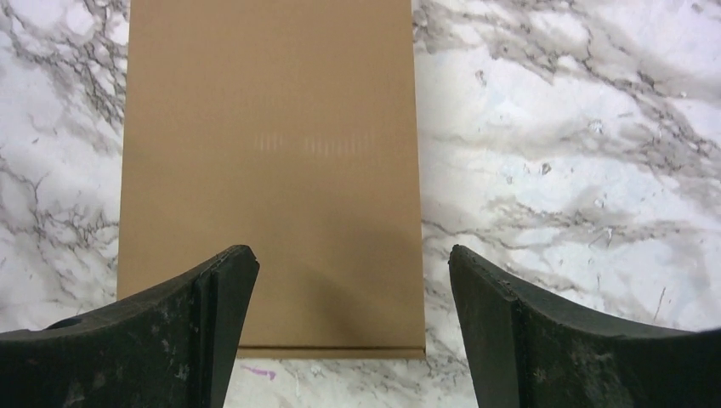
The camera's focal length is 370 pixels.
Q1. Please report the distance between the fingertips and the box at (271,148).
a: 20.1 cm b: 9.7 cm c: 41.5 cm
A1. b

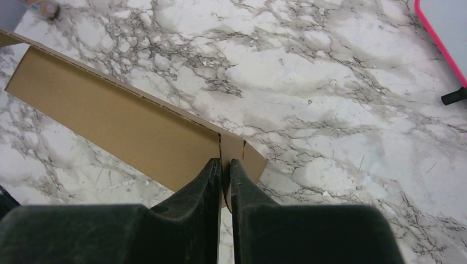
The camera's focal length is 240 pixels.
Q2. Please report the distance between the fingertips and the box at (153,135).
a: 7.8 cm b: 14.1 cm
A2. a

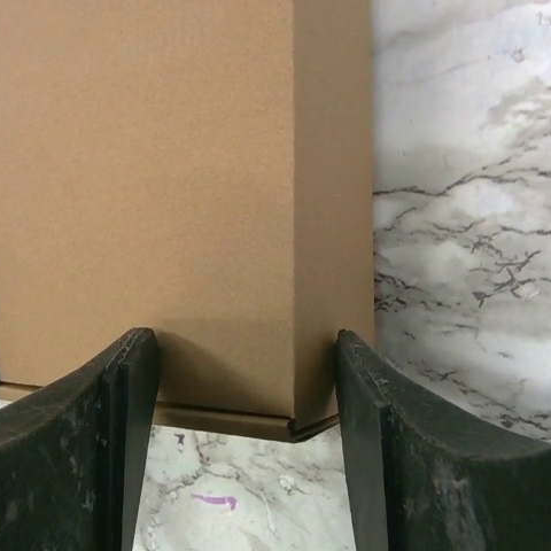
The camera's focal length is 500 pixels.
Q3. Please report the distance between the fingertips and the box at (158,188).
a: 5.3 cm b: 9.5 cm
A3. a

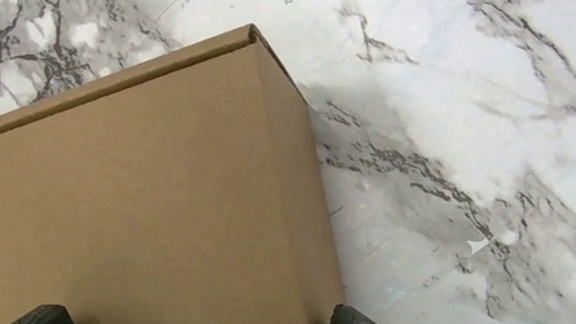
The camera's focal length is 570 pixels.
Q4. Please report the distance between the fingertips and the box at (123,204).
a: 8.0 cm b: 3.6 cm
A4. b

